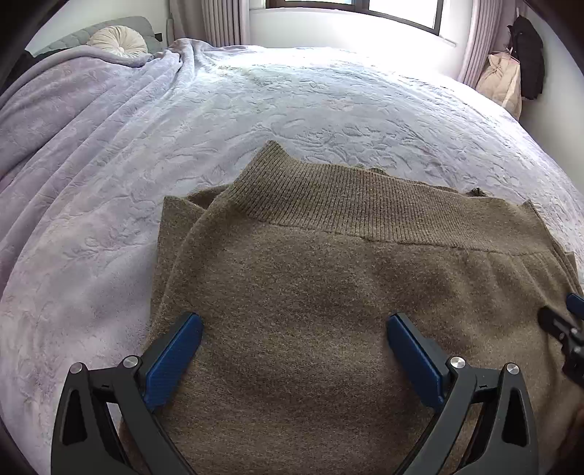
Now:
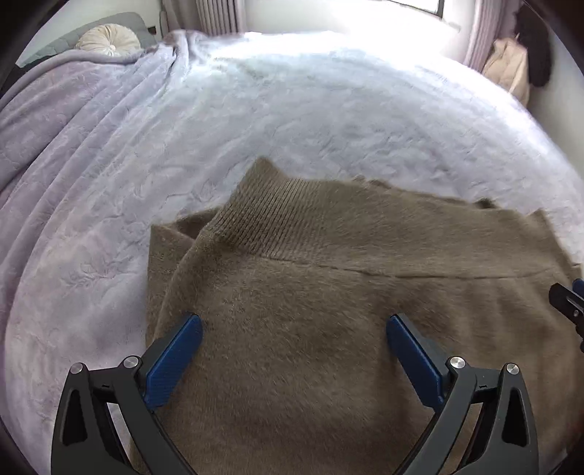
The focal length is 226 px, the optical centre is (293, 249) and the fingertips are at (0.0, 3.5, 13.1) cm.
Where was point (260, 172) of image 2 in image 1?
[270, 152]
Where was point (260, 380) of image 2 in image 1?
[270, 334]
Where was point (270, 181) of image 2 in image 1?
[279, 160]
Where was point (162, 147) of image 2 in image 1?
[171, 140]
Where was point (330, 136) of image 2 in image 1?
[332, 133]
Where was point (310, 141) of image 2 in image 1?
[313, 137]
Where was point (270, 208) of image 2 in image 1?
[279, 183]
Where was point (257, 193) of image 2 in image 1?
[267, 169]
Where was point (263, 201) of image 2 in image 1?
[272, 176]
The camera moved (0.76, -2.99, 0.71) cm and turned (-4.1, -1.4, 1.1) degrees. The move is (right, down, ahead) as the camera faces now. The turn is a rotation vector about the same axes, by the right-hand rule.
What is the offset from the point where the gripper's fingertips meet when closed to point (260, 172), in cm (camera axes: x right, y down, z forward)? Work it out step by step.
Match in image 1: (270, 152)
Lens distortion: small
With the camera's turn undone = (270, 152) rotated by (4.1, 1.4, -1.1) degrees = (273, 133)
Shift in y = 133 - 172 = -39 px
Pixels from centre = 133 - 249 = -116 px
Depth = (focal length * move down - pixels from centre * move ahead) / shift = (226 * (-2.99) - (-116) * 0.71) / (-39) = (-675.74 - (-82.36)) / (-39) = -593.38 / (-39) = 15.2 cm
Right of the camera ~ -2.3 cm
Down from the camera ~ -5.4 cm
Offset = (right, down, depth) - fingertips = (-2.3, -5.4, 15.2) - (0.0, 3.5, 13.1) = (-2.3, -8.9, 2.1) cm
Would closing now pinch that exact spot? no
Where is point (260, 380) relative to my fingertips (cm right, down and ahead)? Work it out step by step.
Match in image 1: (270, 334)
Lens distortion: too large to triangulate
Depth ~ 9.4 cm
Right of the camera ~ -1.6 cm
Down from the camera ~ 6.2 cm
Offset = (right, down, depth) - fingertips = (-1.6, 6.2, 9.4) - (0.0, 3.5, 13.1) = (-1.6, 2.7, -3.7) cm
Would closing now pinch that exact spot? maybe
